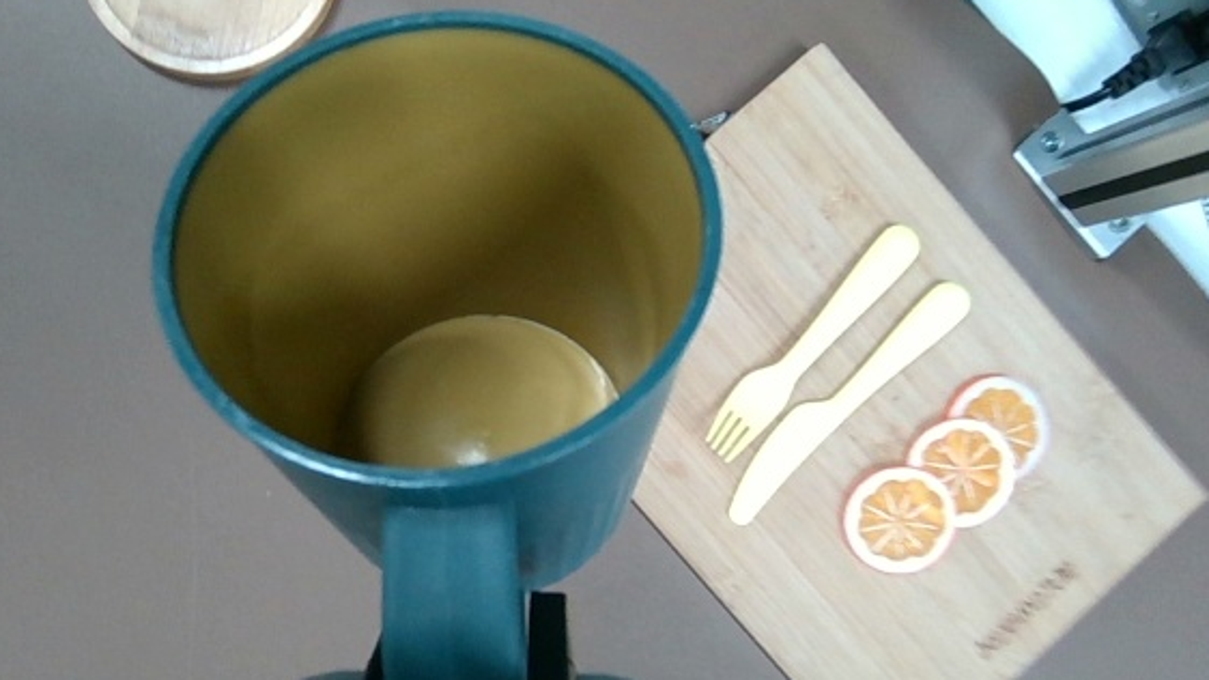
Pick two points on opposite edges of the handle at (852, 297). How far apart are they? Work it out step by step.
Actual span ~ 9.9 cm
Endpoints: (792, 367), (911, 231)
Apparent span = sqrt((911 - 792)**2 + (367 - 231)**2) = 181 px
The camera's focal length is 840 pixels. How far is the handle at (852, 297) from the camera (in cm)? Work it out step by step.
Distance from the camera = focal length * actual span / apparent span = 840 * 9.9 / 181 = 45.9 cm
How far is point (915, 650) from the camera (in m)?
0.45
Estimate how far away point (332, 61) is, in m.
0.14
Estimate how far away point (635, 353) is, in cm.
17.4
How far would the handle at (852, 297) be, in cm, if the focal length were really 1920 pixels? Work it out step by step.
Distance from the camera = focal length * actual span / apparent span = 1920 * 9.9 / 181 = 105.0 cm
